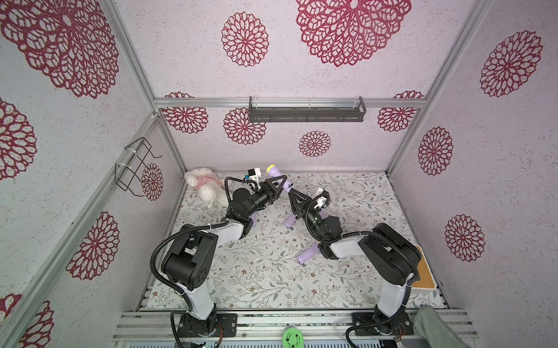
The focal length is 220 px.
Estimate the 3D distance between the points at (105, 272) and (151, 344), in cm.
28.7
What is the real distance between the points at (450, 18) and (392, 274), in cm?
88.3
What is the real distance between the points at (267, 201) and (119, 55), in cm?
73.4
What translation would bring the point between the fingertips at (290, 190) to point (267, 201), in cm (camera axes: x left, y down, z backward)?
8.4, 4.1, 3.2
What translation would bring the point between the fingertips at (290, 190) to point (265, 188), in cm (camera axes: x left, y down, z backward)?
9.1, -0.7, 5.7
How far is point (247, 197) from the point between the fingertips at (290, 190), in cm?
19.0
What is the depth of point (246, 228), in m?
0.714
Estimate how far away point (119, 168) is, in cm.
72.8
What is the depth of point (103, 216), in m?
0.696
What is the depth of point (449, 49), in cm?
79.9
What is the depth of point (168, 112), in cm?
98.8
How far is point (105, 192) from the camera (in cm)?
65.7
